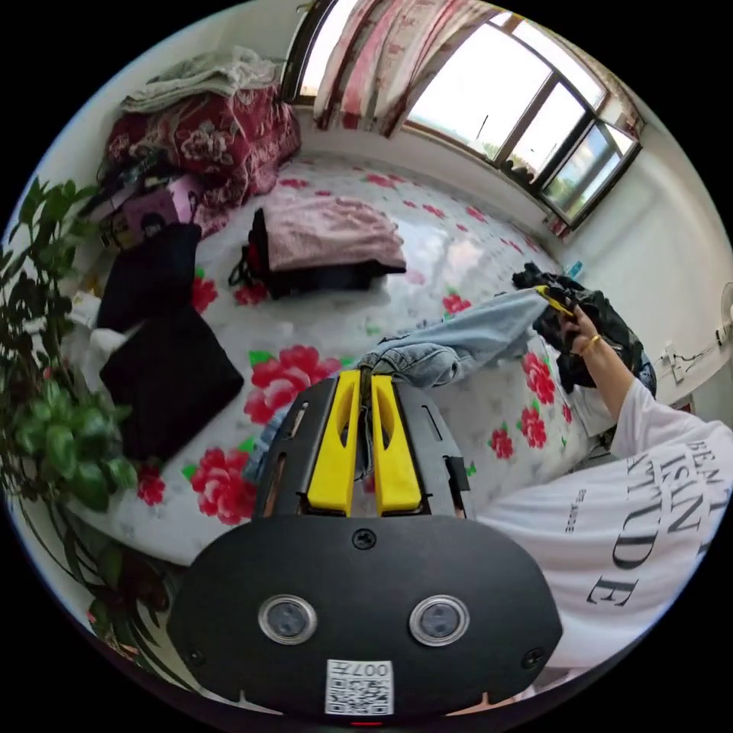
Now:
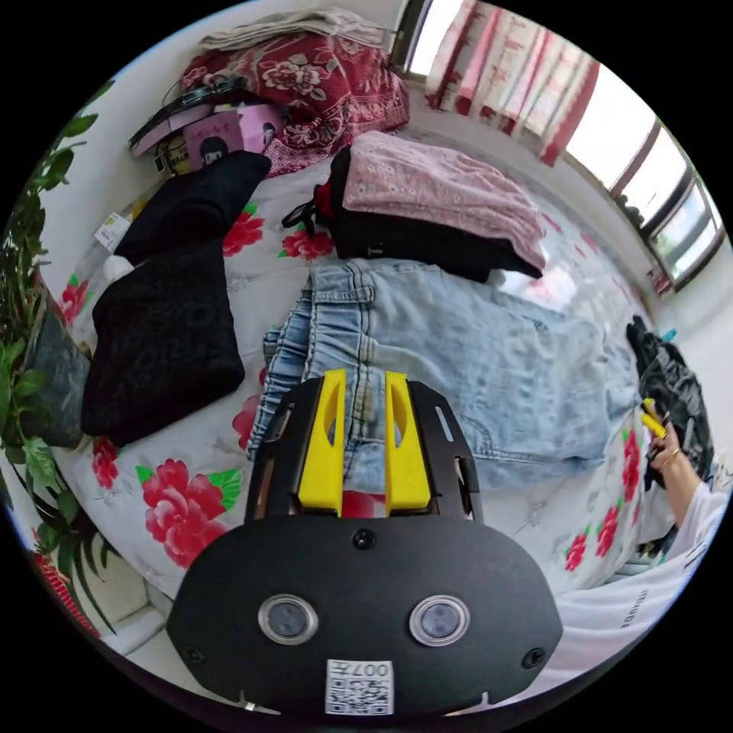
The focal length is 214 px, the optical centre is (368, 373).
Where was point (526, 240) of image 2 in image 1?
[388, 253]
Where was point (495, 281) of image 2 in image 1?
[379, 283]
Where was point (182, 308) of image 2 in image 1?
[192, 353]
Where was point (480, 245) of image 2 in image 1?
[357, 267]
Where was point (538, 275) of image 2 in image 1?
[405, 270]
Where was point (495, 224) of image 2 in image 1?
[362, 253]
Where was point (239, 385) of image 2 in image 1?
[241, 387]
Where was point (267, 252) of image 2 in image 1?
[226, 305]
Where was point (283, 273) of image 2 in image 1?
[242, 318]
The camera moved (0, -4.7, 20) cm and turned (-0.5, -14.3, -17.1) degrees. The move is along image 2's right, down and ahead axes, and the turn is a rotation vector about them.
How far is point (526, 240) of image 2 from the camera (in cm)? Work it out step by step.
Same point in image 1: (388, 253)
Lens distortion: too large to triangulate
Depth by eye ≈ 24.6 cm
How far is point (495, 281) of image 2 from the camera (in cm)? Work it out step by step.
Same point in image 1: (379, 283)
Lens distortion: too large to triangulate
Depth by eye ≈ 34.7 cm
